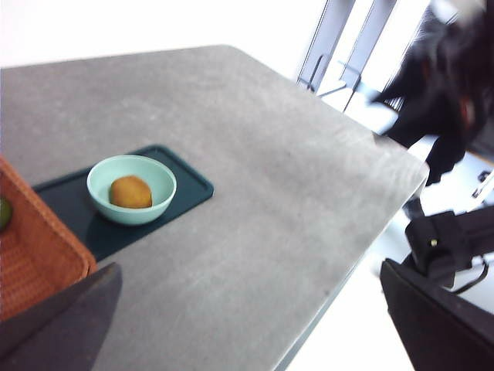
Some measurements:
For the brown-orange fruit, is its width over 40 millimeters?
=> yep
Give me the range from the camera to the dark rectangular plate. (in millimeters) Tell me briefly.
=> Approximately 620 millimeters.
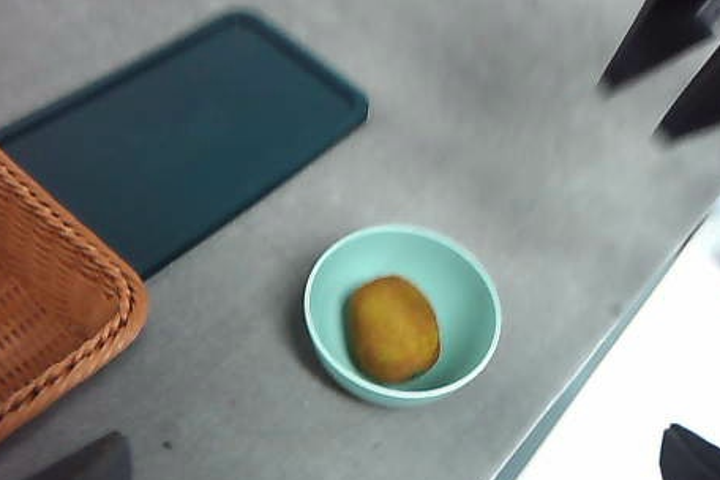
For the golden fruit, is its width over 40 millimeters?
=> yep
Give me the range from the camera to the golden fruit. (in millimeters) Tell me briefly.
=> Approximately 442 millimeters.
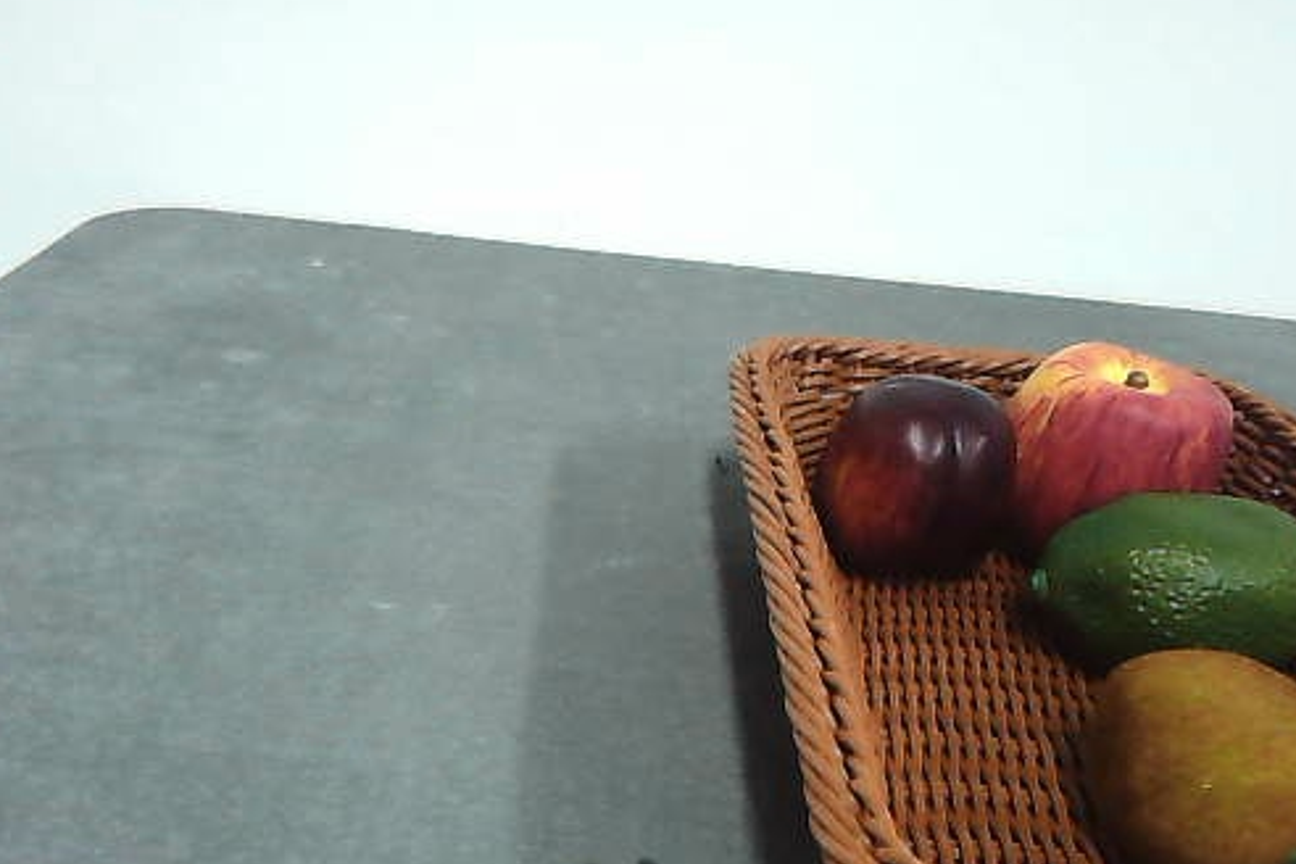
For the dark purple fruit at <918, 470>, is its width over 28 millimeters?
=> yep
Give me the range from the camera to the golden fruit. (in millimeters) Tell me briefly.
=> Approximately 255 millimeters.
